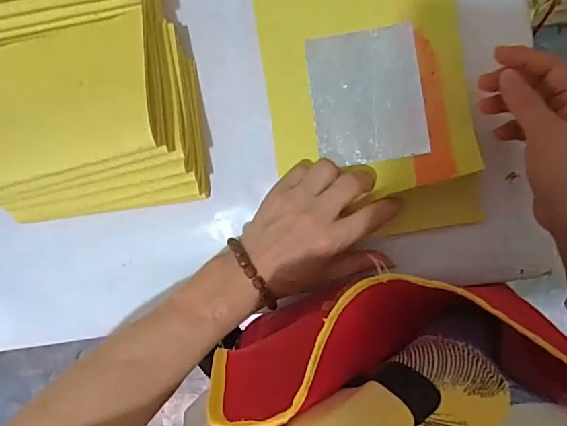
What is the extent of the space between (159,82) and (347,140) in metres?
0.149

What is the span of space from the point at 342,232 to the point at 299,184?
5.0cm

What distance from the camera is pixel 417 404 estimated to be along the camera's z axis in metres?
0.161

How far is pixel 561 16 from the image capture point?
3.730ft

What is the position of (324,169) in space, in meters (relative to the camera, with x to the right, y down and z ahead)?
(0.031, -0.031, 0.354)

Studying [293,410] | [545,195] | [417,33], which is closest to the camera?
[293,410]

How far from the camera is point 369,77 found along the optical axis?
1.277 ft

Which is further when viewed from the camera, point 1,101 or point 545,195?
point 1,101

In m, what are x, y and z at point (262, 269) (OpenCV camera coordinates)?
(-0.014, 0.041, 0.345)

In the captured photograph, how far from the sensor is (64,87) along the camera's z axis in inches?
14.27

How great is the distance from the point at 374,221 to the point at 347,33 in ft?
0.523

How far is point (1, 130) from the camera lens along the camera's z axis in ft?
1.196

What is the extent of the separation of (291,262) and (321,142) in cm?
10.9

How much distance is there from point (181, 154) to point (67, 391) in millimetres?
178

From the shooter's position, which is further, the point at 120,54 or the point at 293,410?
the point at 120,54

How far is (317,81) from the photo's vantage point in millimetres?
393

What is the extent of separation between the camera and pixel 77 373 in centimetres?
32.3

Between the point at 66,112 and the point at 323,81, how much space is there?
0.628ft

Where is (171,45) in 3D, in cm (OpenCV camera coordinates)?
(-8.6, -13.0, 39.4)

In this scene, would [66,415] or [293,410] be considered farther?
[66,415]

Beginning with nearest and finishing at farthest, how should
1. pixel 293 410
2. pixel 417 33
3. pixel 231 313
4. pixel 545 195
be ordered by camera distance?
pixel 293 410
pixel 545 195
pixel 231 313
pixel 417 33

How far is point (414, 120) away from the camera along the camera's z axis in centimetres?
38.0

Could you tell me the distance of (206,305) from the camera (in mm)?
345
